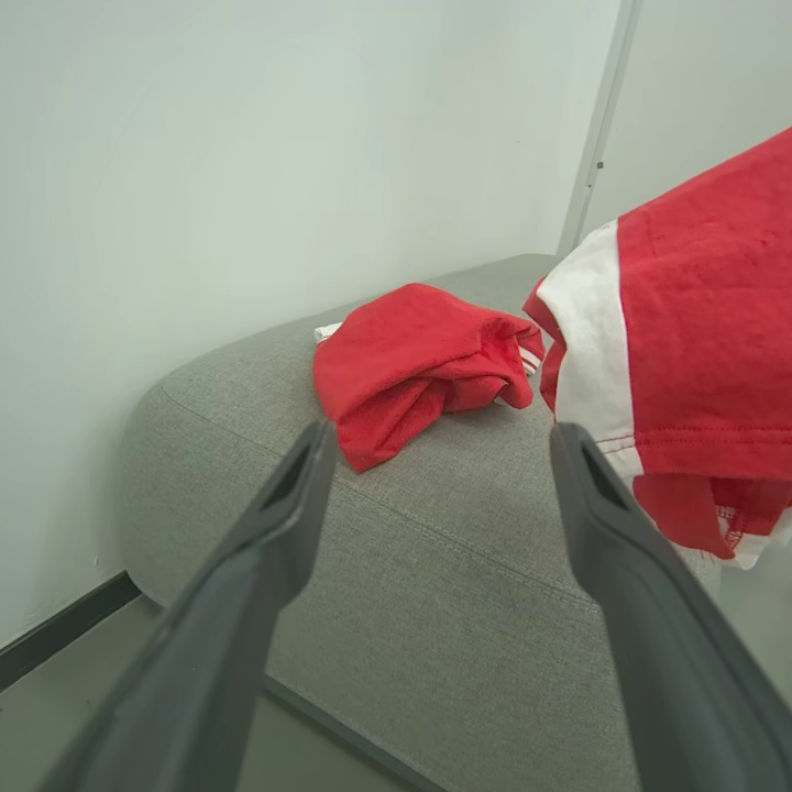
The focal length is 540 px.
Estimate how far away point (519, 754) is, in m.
0.389
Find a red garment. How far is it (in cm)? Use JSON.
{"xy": [428, 353], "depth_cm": 43.3}
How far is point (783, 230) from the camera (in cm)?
21.0
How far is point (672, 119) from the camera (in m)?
1.449
